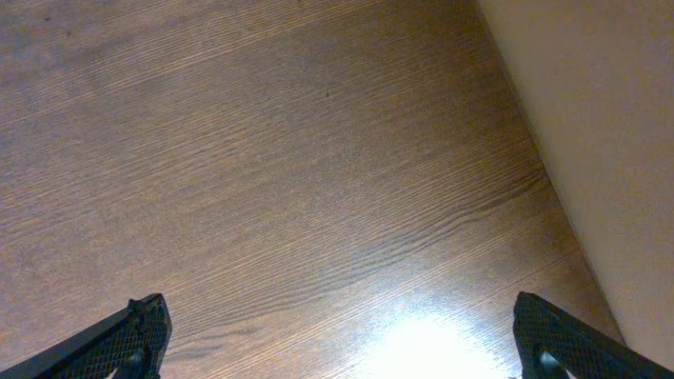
**distance from pixel [554, 111] to pixel [464, 31], in cm?**
Estimated: 13.8 centimeters.

**Which lies at a shorter distance from the camera: pixel [464, 31] or pixel [585, 157]?**
Pixel [585, 157], it seems.

**Is pixel [137, 300] less than 20 centimeters from the camera? Reply YES or NO.**
NO.

**Does the gap between the lens and pixel [238, 148] exceed 60 centimeters? Reply YES or NO.**
NO.

